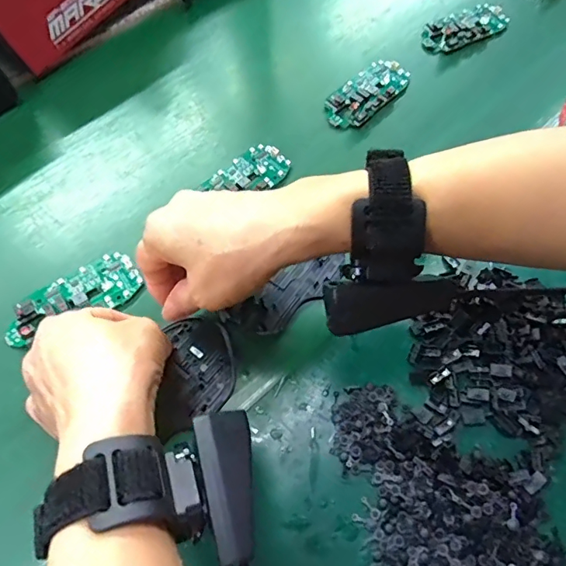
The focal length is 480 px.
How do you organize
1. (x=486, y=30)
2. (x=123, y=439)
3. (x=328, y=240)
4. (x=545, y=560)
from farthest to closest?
(x=486, y=30)
(x=545, y=560)
(x=328, y=240)
(x=123, y=439)

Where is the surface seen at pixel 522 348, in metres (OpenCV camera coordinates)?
(0.164, 0.044, 0.318)

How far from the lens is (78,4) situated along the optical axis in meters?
0.464

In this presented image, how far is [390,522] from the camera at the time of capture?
28.3cm

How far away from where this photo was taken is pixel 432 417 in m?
0.306

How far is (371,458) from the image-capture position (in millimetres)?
298

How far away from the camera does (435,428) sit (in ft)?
0.989

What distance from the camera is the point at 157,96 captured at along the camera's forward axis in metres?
0.468

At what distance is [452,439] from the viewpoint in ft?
0.978

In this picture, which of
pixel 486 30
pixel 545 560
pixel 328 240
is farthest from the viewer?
pixel 486 30

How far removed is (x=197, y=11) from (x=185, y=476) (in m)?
0.493

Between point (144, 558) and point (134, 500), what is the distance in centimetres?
2.1

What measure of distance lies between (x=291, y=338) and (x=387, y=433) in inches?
3.60

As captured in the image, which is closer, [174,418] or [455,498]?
[455,498]

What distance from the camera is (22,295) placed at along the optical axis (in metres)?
0.369

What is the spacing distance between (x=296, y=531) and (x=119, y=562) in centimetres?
13.5

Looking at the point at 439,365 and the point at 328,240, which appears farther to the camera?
the point at 439,365

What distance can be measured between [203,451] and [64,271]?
0.690 ft

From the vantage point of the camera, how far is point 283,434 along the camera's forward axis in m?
0.309

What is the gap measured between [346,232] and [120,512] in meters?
0.152

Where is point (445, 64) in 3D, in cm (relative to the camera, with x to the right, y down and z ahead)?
(17.1, -23.0, 48.8)

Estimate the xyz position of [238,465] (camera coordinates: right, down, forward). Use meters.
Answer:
(-0.021, 0.090, 0.241)

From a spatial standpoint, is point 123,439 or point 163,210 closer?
point 123,439
